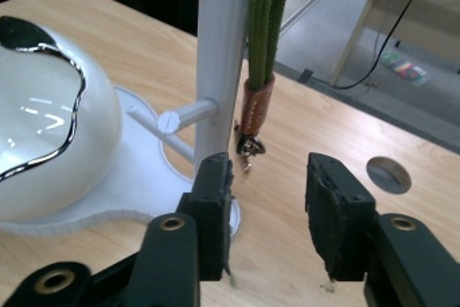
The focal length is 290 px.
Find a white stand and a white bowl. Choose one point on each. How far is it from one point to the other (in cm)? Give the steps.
White stand: pixel (140, 190), depth ≈ 24.3 cm
White bowl: pixel (41, 112), depth ≈ 23.5 cm
Gap across the image ≈ 10.1 cm
Depth gap = 24.3 − 23.5 = 0.8 cm
Distance = √(gap across the image² + depth gap²) = √(10.1² + 0.8²) = 10.1 cm
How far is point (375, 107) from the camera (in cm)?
150.6
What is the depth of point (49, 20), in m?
0.394
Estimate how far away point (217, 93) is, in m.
0.131
